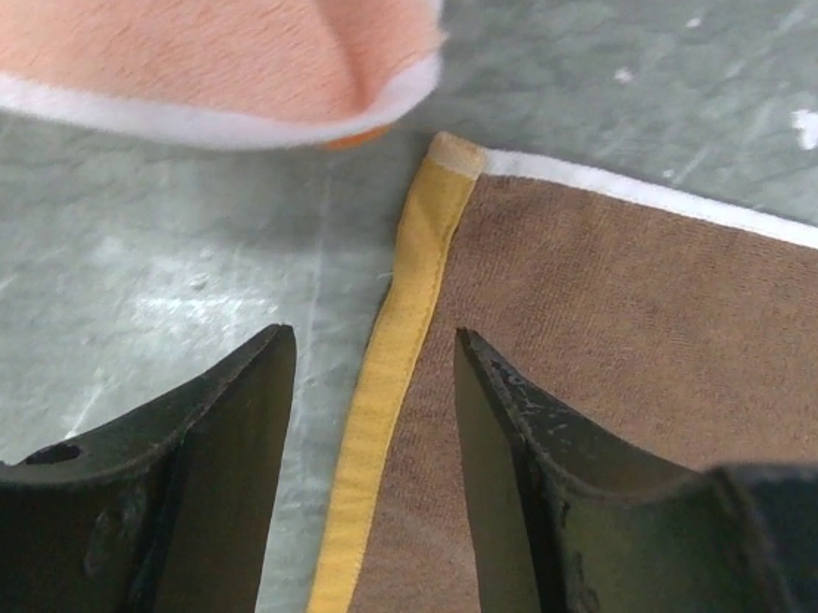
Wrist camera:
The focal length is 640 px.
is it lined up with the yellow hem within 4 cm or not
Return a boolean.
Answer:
True
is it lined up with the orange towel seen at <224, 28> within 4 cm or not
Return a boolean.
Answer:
False
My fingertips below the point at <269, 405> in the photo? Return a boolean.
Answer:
False
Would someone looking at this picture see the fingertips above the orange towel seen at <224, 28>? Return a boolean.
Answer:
False
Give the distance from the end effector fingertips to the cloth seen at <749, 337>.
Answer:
Around 13.9 cm
